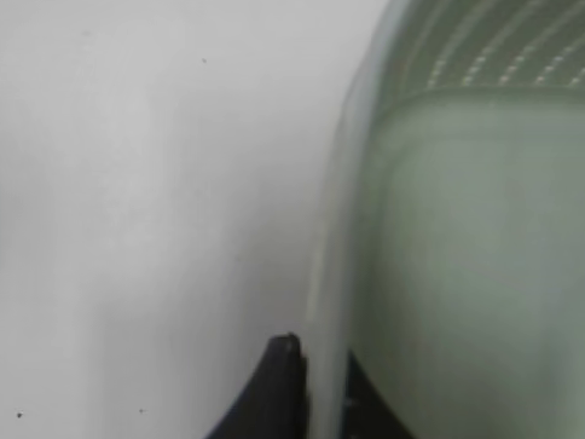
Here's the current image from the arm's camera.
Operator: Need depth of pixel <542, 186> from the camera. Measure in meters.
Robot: approx. 0.203 m
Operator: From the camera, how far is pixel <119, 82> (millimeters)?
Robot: approx. 218 mm
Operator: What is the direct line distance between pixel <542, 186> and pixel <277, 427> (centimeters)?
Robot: approx. 15.3 cm
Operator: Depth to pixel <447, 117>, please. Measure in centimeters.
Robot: approx. 20.2 cm
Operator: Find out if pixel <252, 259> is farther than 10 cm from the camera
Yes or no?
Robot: yes
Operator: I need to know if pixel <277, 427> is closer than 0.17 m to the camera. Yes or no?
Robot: yes
